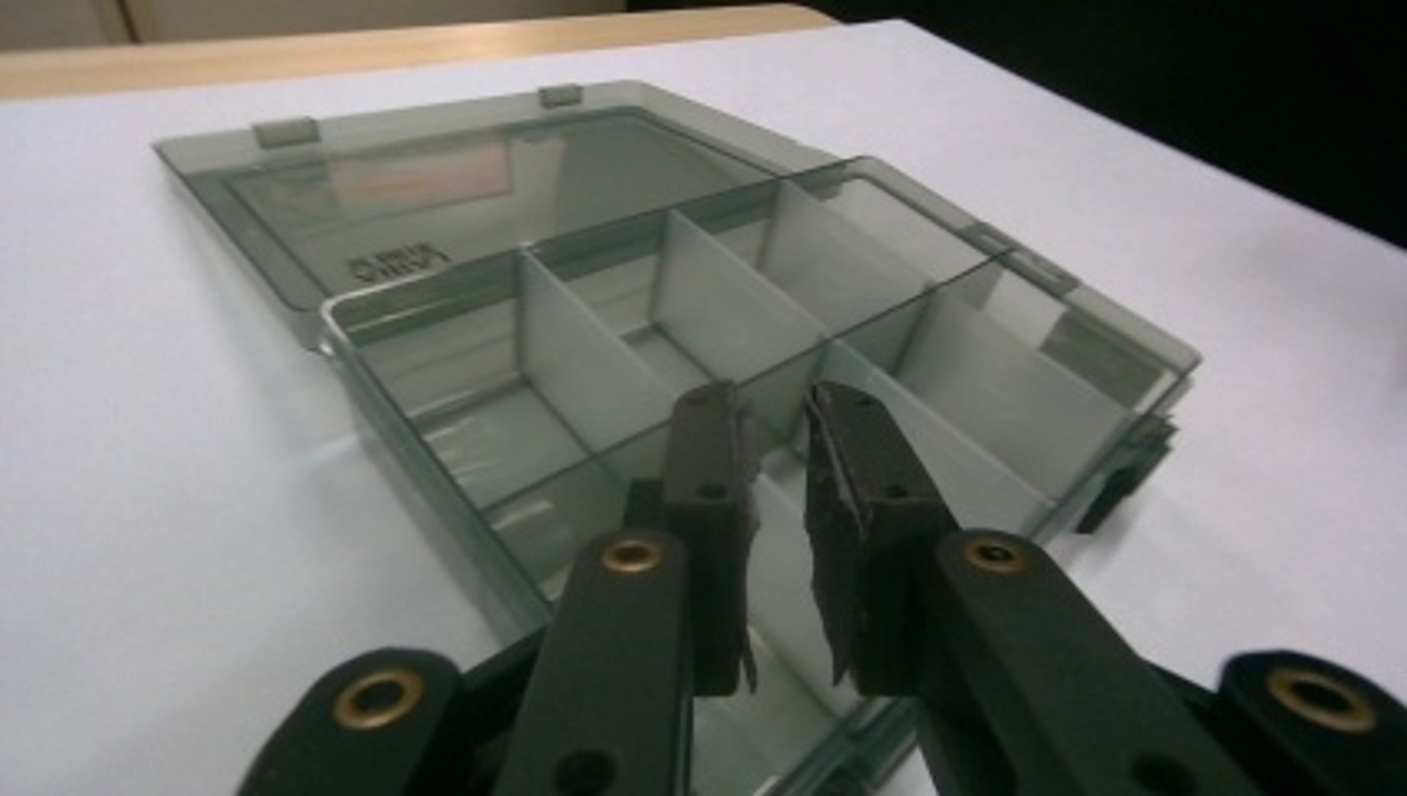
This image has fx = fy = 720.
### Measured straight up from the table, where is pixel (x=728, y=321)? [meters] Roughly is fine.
0.02 meters

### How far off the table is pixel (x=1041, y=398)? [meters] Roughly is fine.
0.03 meters

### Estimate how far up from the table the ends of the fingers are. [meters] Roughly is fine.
0.06 meters

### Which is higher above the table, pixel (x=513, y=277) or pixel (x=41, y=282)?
Pixel (x=513, y=277)

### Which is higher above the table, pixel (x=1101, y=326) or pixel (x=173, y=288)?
Pixel (x=1101, y=326)

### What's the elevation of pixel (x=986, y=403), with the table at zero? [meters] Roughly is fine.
0.02 meters

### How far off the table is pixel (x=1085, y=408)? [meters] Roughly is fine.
0.04 meters

